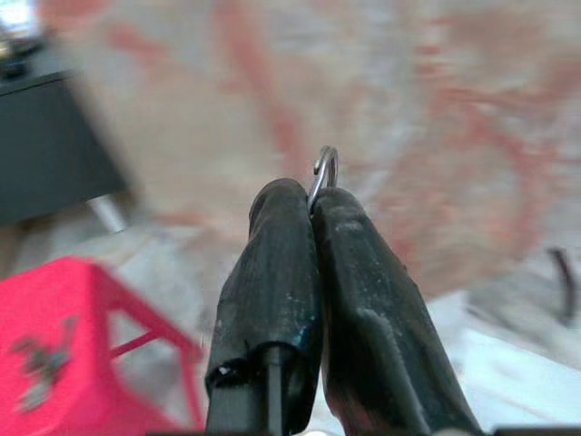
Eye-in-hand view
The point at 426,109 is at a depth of 414 mm.
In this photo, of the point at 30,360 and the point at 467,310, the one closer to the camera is the point at 30,360.
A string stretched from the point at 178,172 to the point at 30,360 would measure 326 mm.
